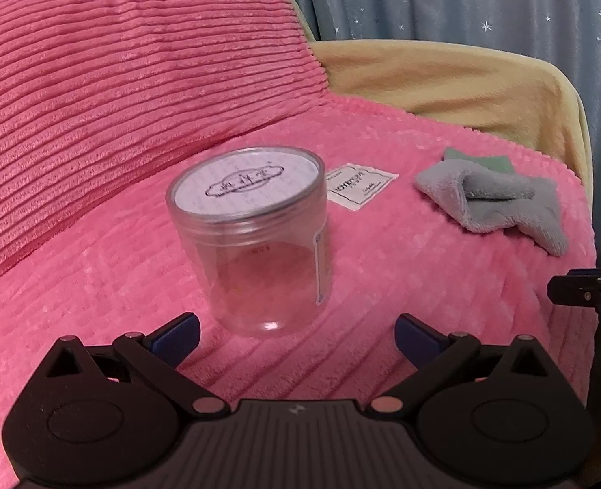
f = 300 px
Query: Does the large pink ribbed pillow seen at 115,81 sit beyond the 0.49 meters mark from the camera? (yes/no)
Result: No.
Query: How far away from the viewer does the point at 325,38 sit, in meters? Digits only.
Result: 0.665
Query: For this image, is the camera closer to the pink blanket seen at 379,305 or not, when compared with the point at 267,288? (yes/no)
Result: No.
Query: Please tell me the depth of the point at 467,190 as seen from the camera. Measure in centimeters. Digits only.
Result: 23.8
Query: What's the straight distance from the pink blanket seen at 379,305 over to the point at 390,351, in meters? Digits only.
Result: 0.036
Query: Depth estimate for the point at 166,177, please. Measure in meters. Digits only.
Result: 0.400
